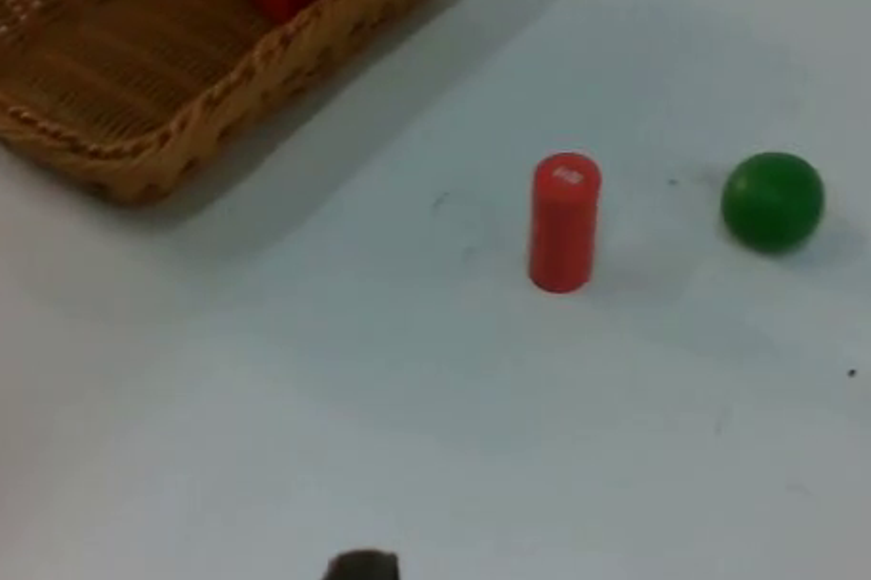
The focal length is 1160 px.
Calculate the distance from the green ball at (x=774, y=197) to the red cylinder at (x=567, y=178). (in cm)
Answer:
9.3 cm
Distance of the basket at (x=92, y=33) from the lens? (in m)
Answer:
0.619 m
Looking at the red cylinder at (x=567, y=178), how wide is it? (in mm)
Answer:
26 mm
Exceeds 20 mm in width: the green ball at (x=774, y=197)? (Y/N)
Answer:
Y
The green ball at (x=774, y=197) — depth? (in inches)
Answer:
19.5 in
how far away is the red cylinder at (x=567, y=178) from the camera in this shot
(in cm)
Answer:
47.2 cm
